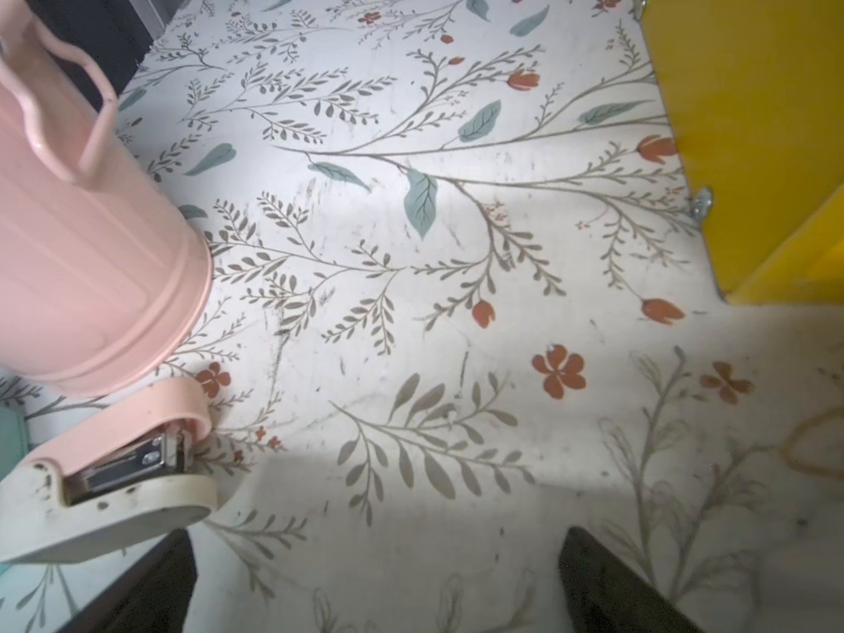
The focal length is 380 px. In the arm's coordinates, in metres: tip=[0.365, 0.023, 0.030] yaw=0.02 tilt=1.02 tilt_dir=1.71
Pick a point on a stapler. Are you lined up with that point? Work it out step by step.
Stapler: pixel (101, 474)
Going straight down, the gripper lands at: (386, 549)
Offset right in the image ≈ -0.086 m
Offset up in the image ≈ 0.020 m
Image right, in the arm's axes = (cos(yaw), sin(yaw)) = (cos(0.02), sin(0.02)) = (1.000, 0.020)
Image up, in the arm's axes = (-sin(yaw), cos(yaw)) = (-0.020, 1.000)
Move = offset right × image right + offset up × image up = -0.086 × (1.000, 0.020) + 0.020 × (-0.020, 1.000) = (-0.086, 0.018) m
New position = tip + move = (0.365, 0.023) + (-0.086, 0.018) = (0.279, 0.041) m
Length of the move = √((-0.086)² + 0.018²) = 0.088 m
Lined up (within 0.02 m)? 0.088 ≥ 0.02, so no
